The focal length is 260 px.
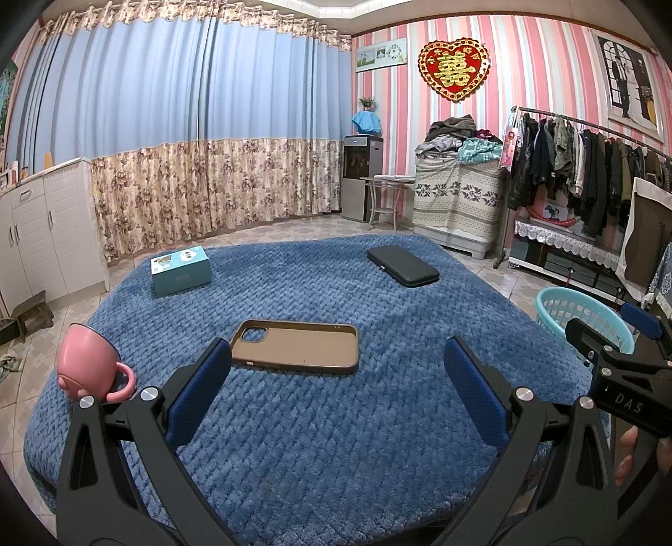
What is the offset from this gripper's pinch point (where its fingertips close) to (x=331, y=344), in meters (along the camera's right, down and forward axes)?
(-0.006, 0.053, 0.159)

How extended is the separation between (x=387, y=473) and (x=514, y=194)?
200.2cm

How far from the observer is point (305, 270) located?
1.568 feet

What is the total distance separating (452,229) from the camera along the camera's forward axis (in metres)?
2.071

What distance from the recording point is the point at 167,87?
1.493 meters

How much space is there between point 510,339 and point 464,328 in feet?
0.231

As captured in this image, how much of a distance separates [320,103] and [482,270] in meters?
2.499

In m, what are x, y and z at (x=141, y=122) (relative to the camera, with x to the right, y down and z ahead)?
(-1.656, -1.237, 1.467)

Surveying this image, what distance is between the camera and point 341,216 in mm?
3209

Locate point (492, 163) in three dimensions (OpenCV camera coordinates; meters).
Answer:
(1.222, -0.818, 1.648)

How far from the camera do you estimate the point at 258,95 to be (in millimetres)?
2127

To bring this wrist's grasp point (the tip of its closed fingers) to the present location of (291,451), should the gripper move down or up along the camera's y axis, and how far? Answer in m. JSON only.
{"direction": "down", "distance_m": 0.112}

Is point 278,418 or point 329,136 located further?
point 329,136

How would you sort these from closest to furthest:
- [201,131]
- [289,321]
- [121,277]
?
[289,321] → [121,277] → [201,131]

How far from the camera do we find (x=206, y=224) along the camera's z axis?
226.9cm

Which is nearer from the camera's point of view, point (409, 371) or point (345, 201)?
point (409, 371)

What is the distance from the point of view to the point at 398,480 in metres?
0.141

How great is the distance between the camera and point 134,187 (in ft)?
5.418

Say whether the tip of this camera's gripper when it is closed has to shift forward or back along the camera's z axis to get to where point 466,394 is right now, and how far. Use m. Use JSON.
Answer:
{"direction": "back", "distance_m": 0.048}

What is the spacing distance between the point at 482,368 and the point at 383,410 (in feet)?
0.529

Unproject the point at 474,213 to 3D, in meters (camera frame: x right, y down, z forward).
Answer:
(1.135, -0.448, 1.890)

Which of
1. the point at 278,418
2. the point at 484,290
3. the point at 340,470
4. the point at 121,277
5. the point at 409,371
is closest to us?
the point at 340,470

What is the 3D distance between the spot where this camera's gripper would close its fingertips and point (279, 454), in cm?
12.6

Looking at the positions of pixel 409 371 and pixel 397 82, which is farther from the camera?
pixel 397 82

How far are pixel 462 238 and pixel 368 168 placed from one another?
1364 millimetres

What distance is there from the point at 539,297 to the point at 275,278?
487 millimetres

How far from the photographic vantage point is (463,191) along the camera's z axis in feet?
6.222
